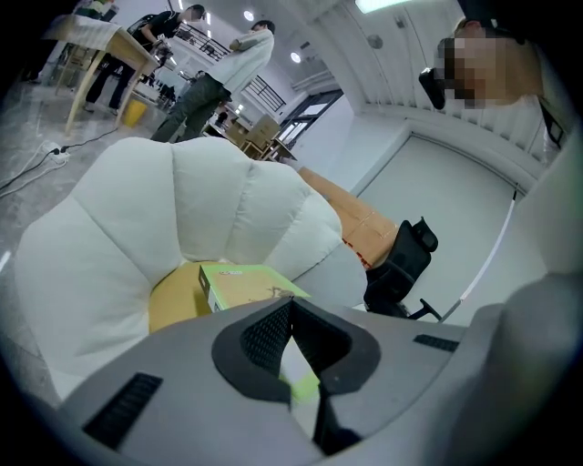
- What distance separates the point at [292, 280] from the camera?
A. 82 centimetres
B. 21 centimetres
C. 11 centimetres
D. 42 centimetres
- D. 42 centimetres
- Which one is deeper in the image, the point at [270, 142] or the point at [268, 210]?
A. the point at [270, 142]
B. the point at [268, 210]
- A. the point at [270, 142]
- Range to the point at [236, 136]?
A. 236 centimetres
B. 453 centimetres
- A. 236 centimetres
